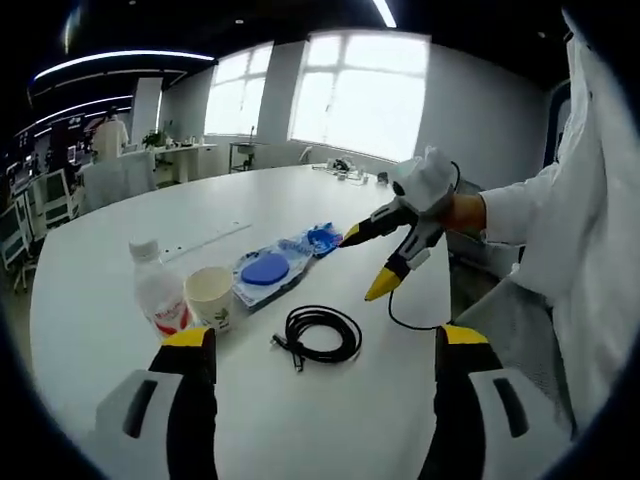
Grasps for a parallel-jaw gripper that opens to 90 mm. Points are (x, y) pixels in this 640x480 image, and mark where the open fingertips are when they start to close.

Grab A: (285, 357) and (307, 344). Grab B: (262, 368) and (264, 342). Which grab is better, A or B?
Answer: A

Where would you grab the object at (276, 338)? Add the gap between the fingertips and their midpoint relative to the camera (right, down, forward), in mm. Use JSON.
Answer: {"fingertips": [[333, 341], [365, 348]], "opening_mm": 50, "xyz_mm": [35, 160, 285]}

